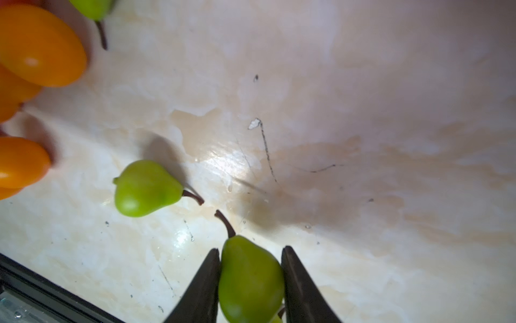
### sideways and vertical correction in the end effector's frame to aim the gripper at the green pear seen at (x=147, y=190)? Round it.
left by 5 centimeters, then up by 3 centimeters

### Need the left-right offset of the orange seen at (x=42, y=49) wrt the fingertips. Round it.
left by 9 centimeters

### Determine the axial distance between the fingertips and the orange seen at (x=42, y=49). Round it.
3 centimeters

